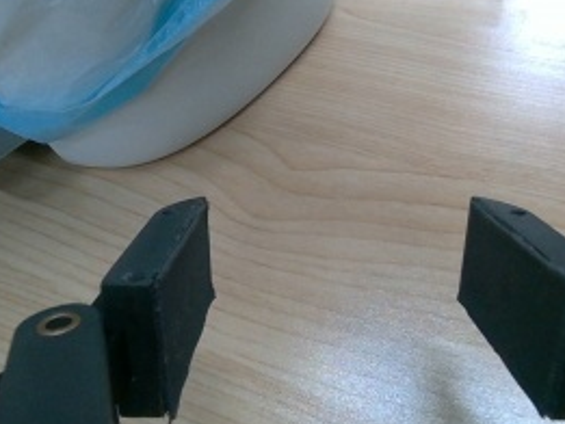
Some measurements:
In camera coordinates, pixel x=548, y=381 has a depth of 2.8in.
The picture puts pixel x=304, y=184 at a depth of 6.7in.
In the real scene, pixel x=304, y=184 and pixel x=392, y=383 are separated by 3.0in, point to point.
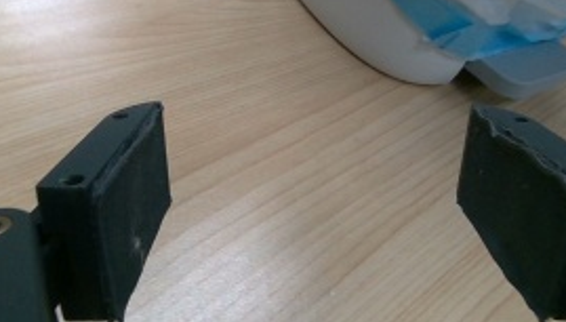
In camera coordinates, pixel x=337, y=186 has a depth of 8.4in.
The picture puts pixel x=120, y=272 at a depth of 3.2in.
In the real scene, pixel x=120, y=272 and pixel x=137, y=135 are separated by 1.0in, point to point.
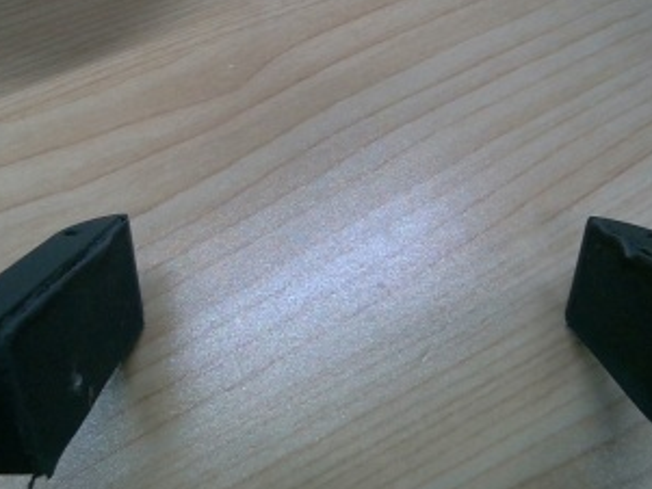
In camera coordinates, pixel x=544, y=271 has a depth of 4.1in.
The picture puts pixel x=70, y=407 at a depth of 2.5in.
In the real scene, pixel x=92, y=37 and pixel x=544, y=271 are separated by 5.2in, point to point.
